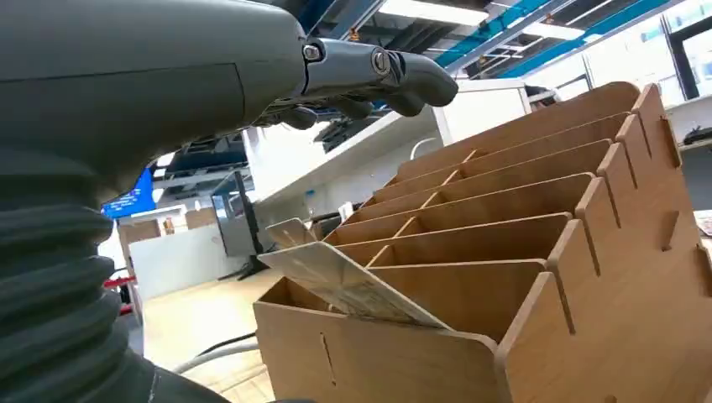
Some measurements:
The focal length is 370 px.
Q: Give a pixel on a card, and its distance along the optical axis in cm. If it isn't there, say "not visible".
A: 344,281, 11.0cm
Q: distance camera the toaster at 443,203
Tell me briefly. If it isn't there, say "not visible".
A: not visible
